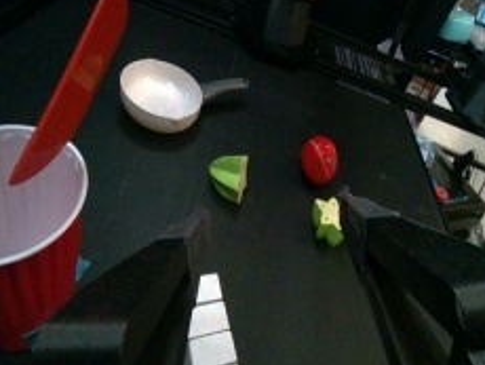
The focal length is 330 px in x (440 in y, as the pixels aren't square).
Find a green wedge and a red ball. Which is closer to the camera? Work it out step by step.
Green wedge: pixel (230, 178), depth ≈ 43.0 cm
Red ball: pixel (317, 161), depth ≈ 49.1 cm
Depths: 43.0 < 49.1
Closer to the camera: green wedge
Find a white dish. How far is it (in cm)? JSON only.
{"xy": [161, 93], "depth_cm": 53.8}
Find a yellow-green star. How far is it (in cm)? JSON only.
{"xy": [327, 220], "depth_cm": 43.5}
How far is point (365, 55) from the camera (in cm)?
89.7
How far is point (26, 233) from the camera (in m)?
0.289
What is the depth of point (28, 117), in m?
0.430
